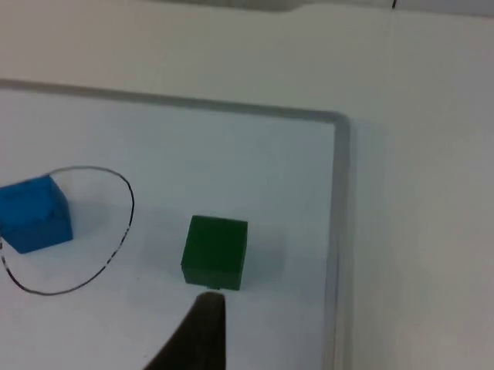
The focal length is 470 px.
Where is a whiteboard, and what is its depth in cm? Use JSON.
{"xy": [231, 154], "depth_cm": 49.5}
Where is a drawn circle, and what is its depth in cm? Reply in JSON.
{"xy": [127, 192], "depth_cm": 47.1}
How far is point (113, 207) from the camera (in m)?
0.462
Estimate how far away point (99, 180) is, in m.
0.479
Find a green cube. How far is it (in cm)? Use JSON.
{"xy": [214, 251], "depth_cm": 38.1}
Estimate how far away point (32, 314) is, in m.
0.408
